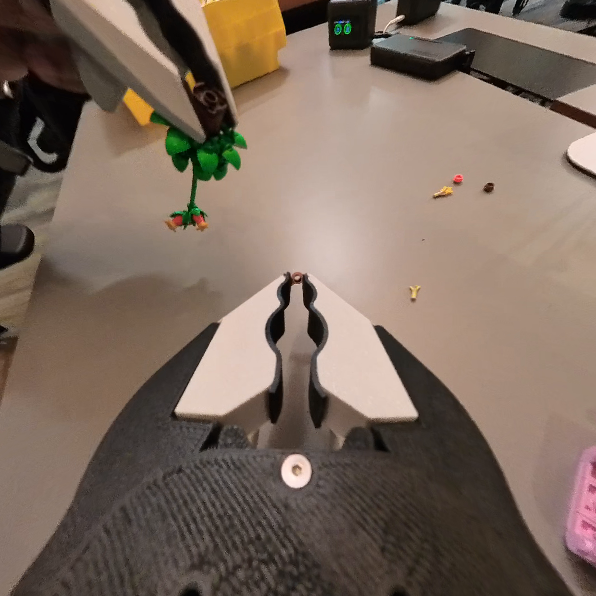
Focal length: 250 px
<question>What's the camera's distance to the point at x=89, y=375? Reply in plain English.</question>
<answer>The camera depth at the point at x=89, y=375 is 19.2 centimetres.</answer>
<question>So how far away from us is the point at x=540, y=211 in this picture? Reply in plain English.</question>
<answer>The distance between the lens and the point at x=540, y=211 is 20.8 centimetres.</answer>
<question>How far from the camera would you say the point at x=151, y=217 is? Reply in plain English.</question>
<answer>Along the camera's viewing axis, the point at x=151, y=217 is 28.5 centimetres out.</answer>
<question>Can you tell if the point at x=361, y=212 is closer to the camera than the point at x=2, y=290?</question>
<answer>Yes.</answer>
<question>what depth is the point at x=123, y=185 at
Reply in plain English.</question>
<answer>Relative to the camera, the point at x=123, y=185 sits at a depth of 32.9 centimetres.</answer>
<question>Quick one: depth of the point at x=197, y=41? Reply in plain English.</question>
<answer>In camera coordinates, the point at x=197, y=41 has a depth of 12.0 centimetres.</answer>
